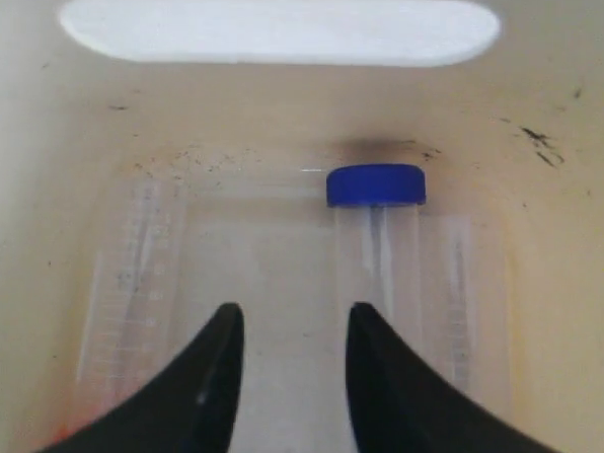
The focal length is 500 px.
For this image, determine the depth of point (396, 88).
0.120m.
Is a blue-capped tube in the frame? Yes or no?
Yes.
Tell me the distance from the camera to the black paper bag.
Can't see any black paper bag.
